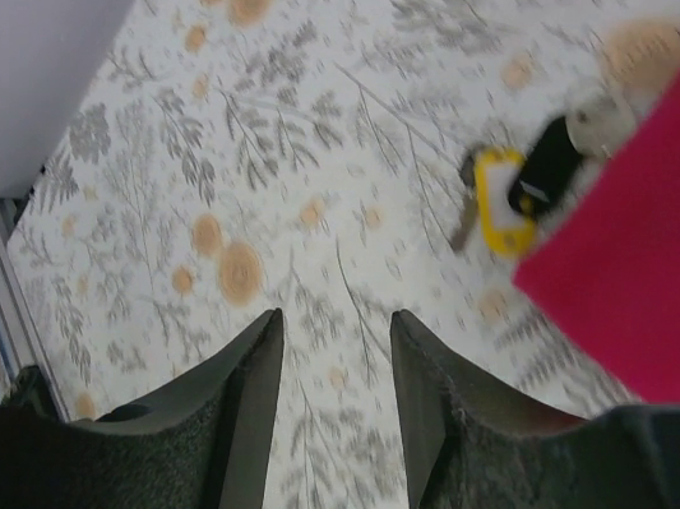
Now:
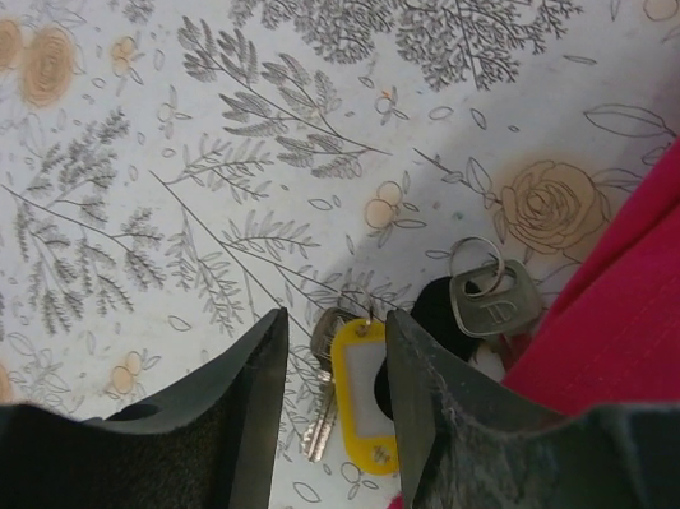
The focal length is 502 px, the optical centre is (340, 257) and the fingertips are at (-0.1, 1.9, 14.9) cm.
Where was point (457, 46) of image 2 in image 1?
out of view
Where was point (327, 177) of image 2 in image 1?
[473, 53]
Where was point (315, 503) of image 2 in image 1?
[457, 285]
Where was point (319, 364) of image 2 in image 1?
[465, 186]
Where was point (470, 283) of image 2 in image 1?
[582, 116]
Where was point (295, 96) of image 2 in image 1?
out of view
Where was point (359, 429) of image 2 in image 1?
[494, 224]
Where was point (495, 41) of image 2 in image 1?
out of view
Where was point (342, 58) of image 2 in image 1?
out of view
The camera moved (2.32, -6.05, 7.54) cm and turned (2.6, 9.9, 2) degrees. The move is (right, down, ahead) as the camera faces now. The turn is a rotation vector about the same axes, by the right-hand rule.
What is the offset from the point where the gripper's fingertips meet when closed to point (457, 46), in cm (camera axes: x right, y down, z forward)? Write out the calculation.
In image 1: out of view, so can't triangulate
Depth ≈ 15.8 cm
Right of the camera = (x − centre x) × depth / focal length = (457 − 340) × 15.8 / 502 = 3.7 cm
Down from the camera = (y − centre y) × depth / focal length = (46 − 257) × 15.8 / 502 = -6.6 cm
From the fingertips = (right, down, depth) − fingertips = (3.7, -6.6, 15.8) − (-0.1, 1.9, 14.9) = (3.8, -8.5, 0.9) cm
Between the fingers? no
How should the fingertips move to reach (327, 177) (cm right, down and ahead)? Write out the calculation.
In image 1: (473, 53)
Lens distortion: small
Without the rotation = (473, 53) rotated by (-2.6, -9.9, -2) degrees = (376, 82)
Shift in y = 82 − 177 = -95 px
Pixels from centre = 82 − 257 = -175 px
Depth = (focal length × move down − pixels from centre × move ahead) / shift = (502 × (-6.05) − (-175) × 7.54) / (-95) = (-3037.1 − (-1319.5)) / (-95) = -1717.6 / (-95) = 18.1 cm
Right of the camera = (x − centre x) × depth / focal length = (327 − 340) × 18.1 / 502 = -0.5 cm
Down from the camera = (y − centre y) × depth / focal length = (177 − 257) × 18.1 / 502 = -2.9 cm
From the fingertips = (right, down, depth) − fingertips = (-0.5, -2.9, 18.1) − (-0.1, 1.9, 14.9) = (-0.4, -4.8, 3.2) cm
Between the fingers? no
